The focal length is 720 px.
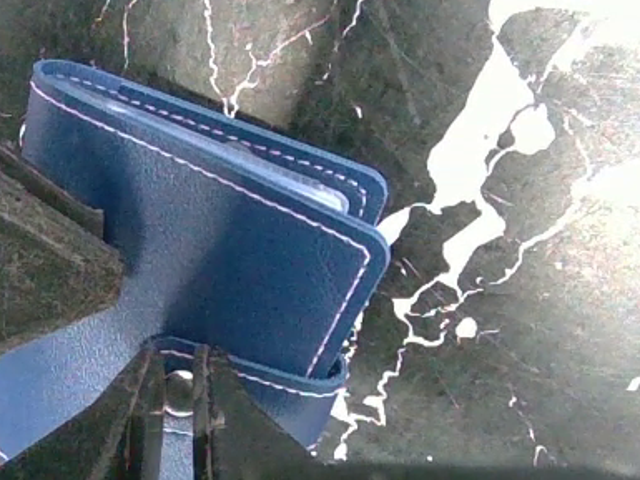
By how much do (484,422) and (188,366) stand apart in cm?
6.7

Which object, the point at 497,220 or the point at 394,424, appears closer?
the point at 497,220

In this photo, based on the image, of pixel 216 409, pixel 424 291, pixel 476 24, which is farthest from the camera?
pixel 424 291

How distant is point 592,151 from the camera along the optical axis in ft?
0.448

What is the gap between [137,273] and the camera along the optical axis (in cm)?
14.6

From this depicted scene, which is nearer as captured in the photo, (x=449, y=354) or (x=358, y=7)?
(x=358, y=7)

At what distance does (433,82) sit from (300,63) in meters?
0.025

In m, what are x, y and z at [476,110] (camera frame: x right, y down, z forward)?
(0.027, -0.023, 0.137)

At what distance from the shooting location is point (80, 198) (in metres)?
0.141

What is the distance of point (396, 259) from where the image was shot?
0.501ft

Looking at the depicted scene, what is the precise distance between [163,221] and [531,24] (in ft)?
0.243

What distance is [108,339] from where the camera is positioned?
0.506 feet

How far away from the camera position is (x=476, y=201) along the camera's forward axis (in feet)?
0.473

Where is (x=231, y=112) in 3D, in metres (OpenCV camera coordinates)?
(-0.018, -0.025, 0.143)

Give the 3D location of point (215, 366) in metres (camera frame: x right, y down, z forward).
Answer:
(-0.019, 0.023, 0.127)

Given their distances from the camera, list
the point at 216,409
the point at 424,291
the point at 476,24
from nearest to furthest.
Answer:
the point at 216,409
the point at 476,24
the point at 424,291

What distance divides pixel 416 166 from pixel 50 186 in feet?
0.226

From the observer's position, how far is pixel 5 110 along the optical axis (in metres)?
0.154

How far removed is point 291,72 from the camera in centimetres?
14.0

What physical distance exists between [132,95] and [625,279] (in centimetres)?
10.2

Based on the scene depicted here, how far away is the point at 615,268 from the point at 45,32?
0.122m

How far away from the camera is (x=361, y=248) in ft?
0.440

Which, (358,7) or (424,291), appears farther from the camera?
(424,291)
